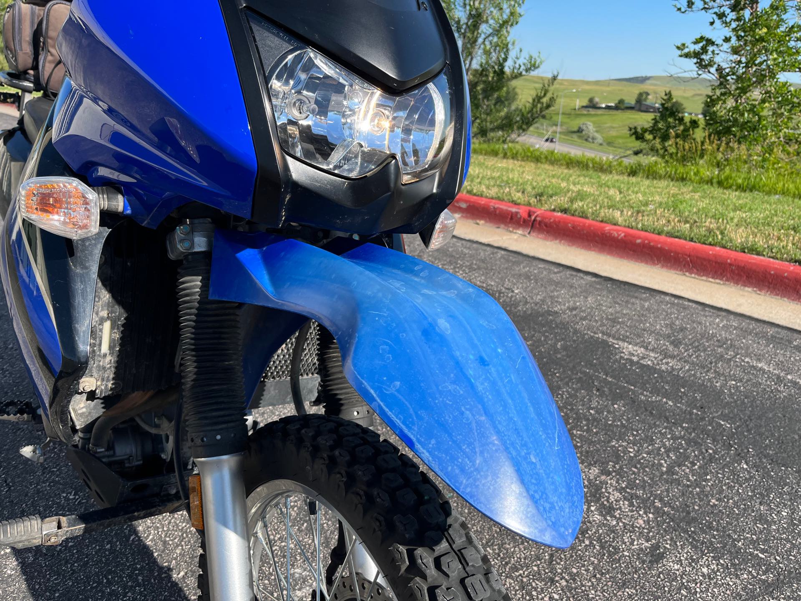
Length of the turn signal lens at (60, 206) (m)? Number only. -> 0.098
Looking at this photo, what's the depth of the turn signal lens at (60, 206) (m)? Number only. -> 1.331
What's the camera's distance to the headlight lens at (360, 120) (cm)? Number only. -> 124.3
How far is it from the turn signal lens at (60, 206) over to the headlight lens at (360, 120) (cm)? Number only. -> 36.9
